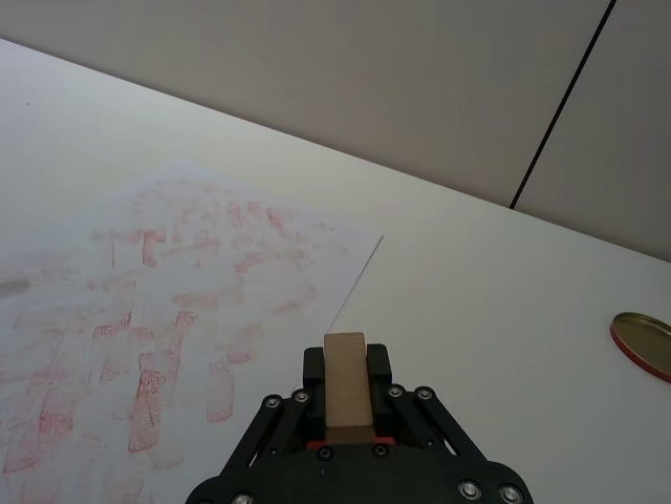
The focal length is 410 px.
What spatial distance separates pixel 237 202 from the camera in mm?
356

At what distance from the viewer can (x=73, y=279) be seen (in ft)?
0.821

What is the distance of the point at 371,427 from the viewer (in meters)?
0.142

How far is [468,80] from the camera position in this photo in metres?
0.401

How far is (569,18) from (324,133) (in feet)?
0.851

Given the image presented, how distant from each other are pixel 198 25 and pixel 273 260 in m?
0.334

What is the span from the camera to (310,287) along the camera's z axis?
28.8cm

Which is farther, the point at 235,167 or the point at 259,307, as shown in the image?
the point at 235,167

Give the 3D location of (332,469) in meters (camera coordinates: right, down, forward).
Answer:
(0.000, 0.055, 0.104)

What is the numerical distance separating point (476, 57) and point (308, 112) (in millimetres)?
189

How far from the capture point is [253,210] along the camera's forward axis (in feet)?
1.149

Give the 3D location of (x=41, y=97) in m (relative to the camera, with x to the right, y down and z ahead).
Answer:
(-0.320, -0.170, 0.449)

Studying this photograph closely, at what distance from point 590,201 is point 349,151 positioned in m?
0.261

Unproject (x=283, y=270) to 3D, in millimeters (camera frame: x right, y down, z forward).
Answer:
(-36, 13, 297)

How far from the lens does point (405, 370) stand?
24.6cm

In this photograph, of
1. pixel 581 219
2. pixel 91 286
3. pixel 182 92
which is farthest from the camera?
pixel 182 92

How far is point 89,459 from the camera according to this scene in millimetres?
173

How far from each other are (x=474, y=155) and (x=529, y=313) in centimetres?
19.6

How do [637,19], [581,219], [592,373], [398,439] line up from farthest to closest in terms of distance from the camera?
[581,219] → [637,19] → [592,373] → [398,439]

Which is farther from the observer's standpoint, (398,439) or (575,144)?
(575,144)

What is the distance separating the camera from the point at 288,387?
221mm

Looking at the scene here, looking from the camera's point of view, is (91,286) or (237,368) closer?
(237,368)

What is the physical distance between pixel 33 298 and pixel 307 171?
0.871 feet
